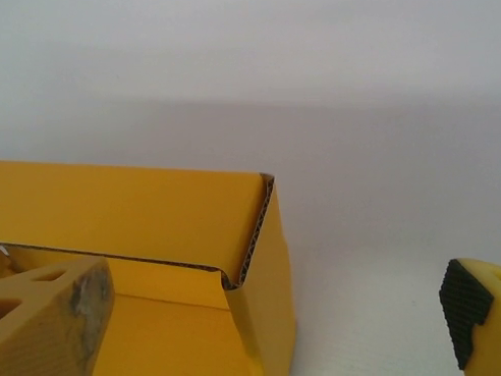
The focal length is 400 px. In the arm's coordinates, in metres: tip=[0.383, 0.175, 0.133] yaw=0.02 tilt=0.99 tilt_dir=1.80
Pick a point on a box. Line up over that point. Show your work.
Box: pixel (192, 244)
Spot straight below the gripper: (350, 314)
Gap right in the picture ≈ -0.027 m
Gap up in the picture ≈ 0.013 m
Picture right, in the arm's axes = (cos(yaw), sin(yaw)) = (cos(0.02), sin(0.02)) = (1.000, 0.020)
Picture up, in the arm's axes = (-sin(yaw), cos(yaw)) = (-0.020, 1.000)
Move = gap right × picture right + gap up × picture up = -0.027 × (1.000, 0.020) + 0.013 × (-0.020, 1.000) = (-0.027, 0.012) m
Goal = tip + move = (0.383, 0.175) + (-0.027, 0.012) = (0.356, 0.187) m
Distance to move = √((-0.027)² + 0.012²) = 0.030 m
Lined up already (within 0.02 m)? 0.030 ≥ 0.02, so no
